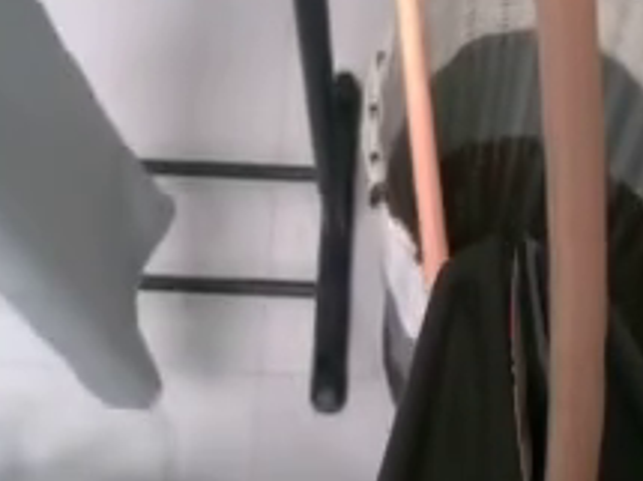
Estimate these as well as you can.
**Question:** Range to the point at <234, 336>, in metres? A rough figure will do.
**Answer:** It's about 1.12 metres away.

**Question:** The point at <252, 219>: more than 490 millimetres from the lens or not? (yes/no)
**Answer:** Yes.

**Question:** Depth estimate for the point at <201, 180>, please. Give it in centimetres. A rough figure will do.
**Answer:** It's roughly 118 centimetres from the lens.

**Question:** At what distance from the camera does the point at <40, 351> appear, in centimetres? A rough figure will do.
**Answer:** 112 centimetres, roughly.

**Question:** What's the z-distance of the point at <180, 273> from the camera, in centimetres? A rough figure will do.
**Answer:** The depth is 114 centimetres.

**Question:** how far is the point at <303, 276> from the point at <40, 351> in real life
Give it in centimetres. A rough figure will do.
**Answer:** Around 31 centimetres, point to point.

